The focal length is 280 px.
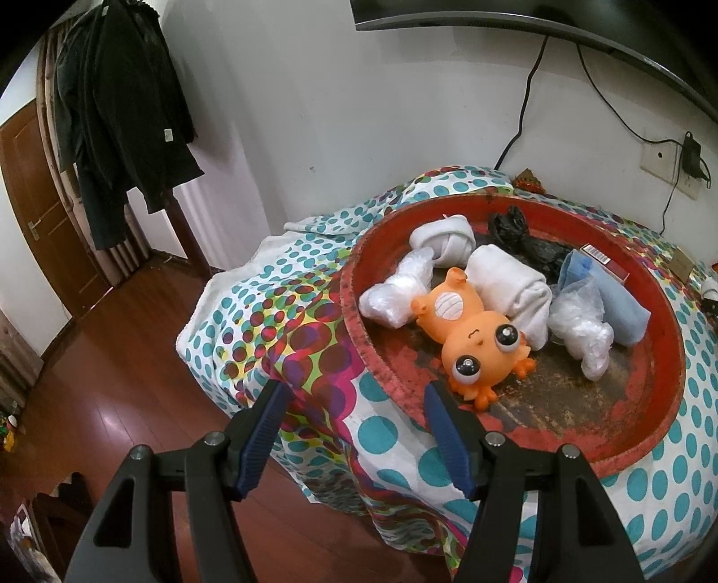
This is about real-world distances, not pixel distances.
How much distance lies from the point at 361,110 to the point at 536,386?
581 millimetres

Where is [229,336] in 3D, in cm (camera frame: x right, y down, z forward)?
(-19.3, 4.2, 39.7)

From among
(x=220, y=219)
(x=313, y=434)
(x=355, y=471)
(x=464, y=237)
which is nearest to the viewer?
(x=355, y=471)

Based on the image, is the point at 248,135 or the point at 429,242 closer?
the point at 429,242

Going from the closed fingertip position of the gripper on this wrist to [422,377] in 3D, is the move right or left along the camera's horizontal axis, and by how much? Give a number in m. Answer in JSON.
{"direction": "right", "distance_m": 0.046}

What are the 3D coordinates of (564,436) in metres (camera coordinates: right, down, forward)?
(0.134, 0.081, 0.124)

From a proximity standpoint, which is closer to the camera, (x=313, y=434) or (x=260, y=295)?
(x=313, y=434)

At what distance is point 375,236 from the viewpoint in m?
0.258

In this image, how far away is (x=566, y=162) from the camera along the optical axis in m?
0.329

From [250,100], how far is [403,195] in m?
0.549

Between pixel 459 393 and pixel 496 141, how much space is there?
0.466 m

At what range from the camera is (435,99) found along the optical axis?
38.7 centimetres

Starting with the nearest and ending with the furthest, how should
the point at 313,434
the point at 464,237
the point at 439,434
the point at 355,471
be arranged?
the point at 439,434 → the point at 355,471 → the point at 464,237 → the point at 313,434

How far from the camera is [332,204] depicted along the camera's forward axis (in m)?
0.698

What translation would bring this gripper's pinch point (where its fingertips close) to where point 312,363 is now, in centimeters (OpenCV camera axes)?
(-3.1, 0.5, 6.8)

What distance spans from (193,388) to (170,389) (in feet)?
0.442

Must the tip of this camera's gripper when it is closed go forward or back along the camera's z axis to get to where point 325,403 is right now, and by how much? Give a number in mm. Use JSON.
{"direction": "forward", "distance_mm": 46}

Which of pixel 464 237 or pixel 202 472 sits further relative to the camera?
pixel 464 237

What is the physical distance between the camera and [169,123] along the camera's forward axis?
50.0 cm

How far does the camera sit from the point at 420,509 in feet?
0.672

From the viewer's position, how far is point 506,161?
399 millimetres

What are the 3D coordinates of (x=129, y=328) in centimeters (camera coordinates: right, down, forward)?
(-137.4, 11.8, 127.2)

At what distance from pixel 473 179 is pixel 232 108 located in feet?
2.347

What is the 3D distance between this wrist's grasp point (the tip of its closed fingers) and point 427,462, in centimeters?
6.8

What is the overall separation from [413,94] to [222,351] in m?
0.567

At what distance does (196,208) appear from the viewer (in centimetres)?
107.3

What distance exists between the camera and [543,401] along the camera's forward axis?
14.6 centimetres
